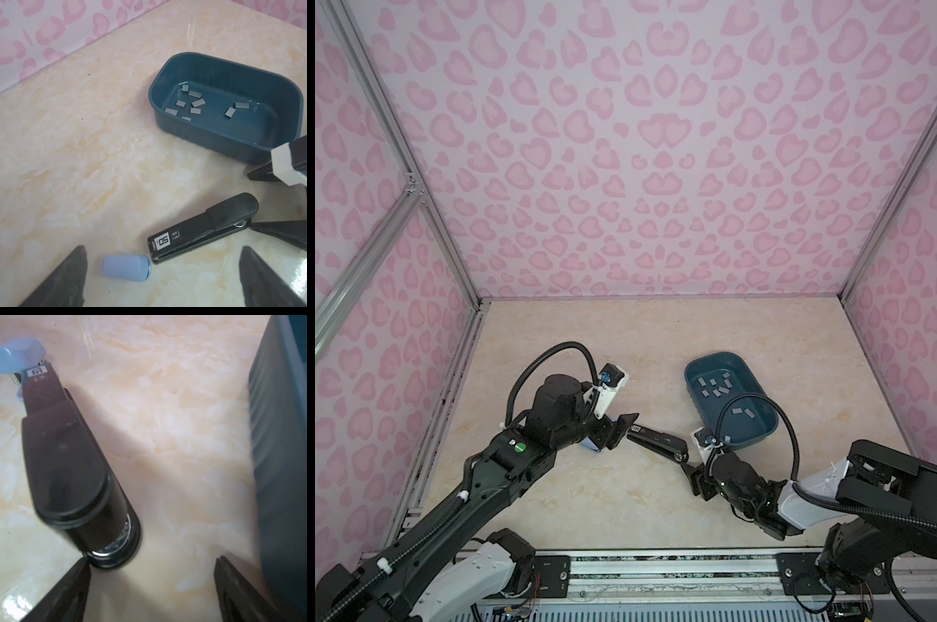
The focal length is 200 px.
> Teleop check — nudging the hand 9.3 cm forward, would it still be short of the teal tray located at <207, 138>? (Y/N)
Y
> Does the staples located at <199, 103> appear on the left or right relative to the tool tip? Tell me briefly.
Looks like right.
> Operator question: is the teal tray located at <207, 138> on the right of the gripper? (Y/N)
Y
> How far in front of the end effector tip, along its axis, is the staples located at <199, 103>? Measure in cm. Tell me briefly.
33.2 cm from the fingertips.
